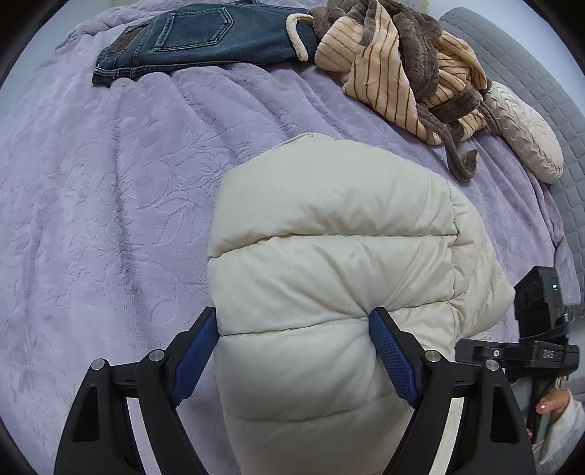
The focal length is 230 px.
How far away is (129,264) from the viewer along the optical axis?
0.156 meters

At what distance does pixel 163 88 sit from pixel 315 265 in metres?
0.322

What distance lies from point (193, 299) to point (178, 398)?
0.366 ft

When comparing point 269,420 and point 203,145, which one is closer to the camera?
point 269,420

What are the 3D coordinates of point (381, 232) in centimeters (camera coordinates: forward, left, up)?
(12.3, -5.0, 0.9)

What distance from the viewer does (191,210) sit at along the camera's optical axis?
0.600ft

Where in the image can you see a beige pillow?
(527, 132)

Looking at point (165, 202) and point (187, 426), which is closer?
point (187, 426)

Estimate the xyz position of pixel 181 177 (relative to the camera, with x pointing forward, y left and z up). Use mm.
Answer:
(188, 108, 68)

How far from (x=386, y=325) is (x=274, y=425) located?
0.080m

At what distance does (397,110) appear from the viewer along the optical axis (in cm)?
27.3

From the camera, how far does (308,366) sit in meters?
0.096

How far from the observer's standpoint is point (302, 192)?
0.115 meters

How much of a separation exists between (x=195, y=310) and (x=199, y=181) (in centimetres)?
11.6

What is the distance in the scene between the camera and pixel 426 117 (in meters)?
0.267

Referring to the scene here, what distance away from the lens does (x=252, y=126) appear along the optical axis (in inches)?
8.83

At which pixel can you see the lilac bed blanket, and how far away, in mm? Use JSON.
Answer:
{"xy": [110, 201], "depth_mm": 160}

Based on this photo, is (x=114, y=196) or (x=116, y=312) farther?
(x=114, y=196)

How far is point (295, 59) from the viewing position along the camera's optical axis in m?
0.304

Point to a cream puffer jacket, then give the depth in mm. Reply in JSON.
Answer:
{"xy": [329, 256], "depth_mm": 109}
